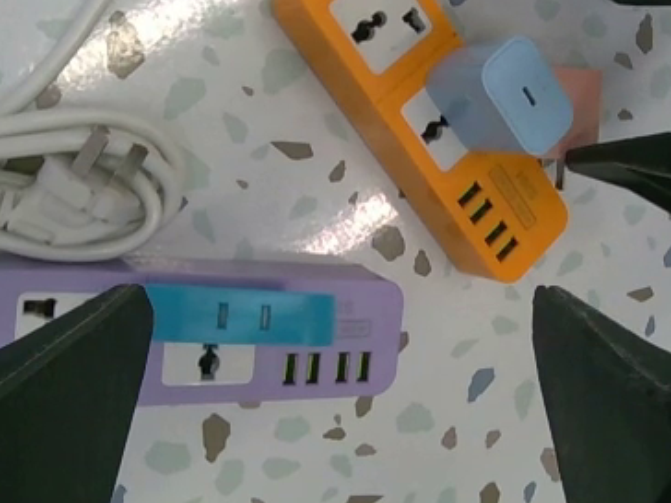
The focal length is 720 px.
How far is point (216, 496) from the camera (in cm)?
30.2
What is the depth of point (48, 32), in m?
0.263
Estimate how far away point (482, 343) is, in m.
0.350
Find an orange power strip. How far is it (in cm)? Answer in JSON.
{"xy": [360, 15], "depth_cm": 27.7}
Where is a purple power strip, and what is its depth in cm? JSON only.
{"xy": [282, 374], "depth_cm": 27.8}
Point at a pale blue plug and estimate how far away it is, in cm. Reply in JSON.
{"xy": [496, 91], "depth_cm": 25.7}
